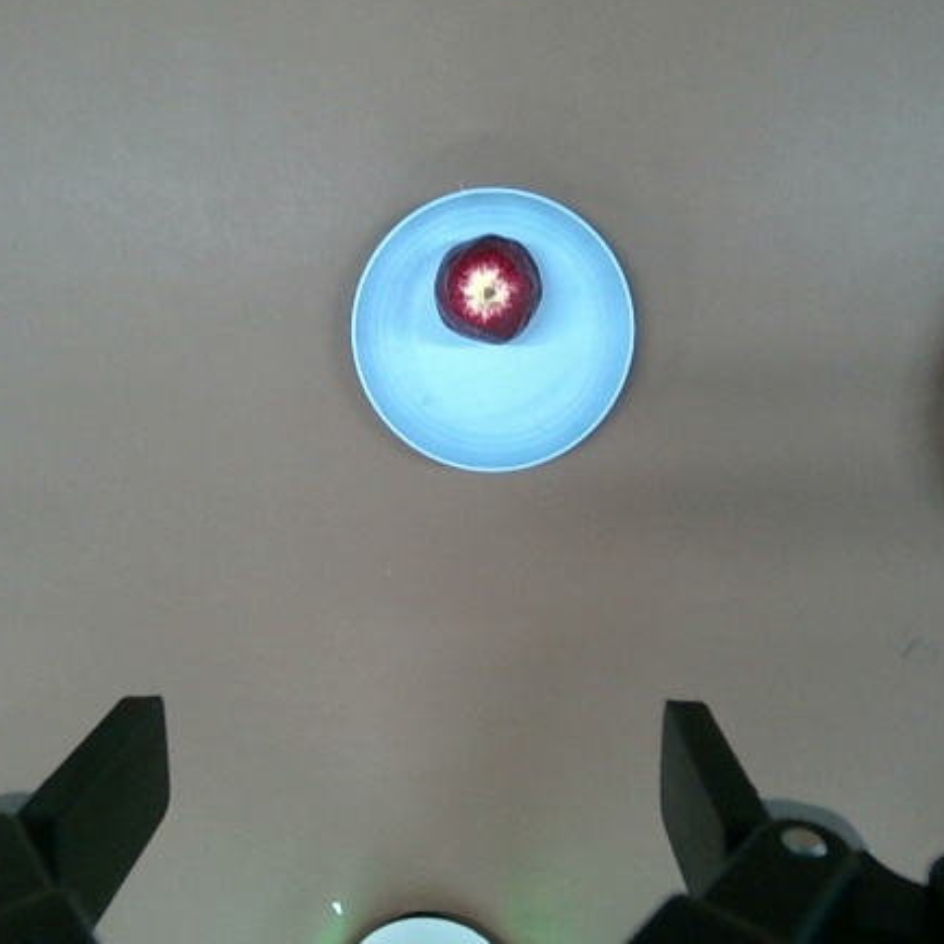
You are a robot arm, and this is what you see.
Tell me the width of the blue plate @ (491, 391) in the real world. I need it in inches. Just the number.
7.9
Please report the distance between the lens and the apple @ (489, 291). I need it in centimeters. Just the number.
52.7
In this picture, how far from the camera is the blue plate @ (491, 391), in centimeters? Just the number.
62.0
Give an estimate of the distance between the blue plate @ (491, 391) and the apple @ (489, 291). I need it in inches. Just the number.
4.3
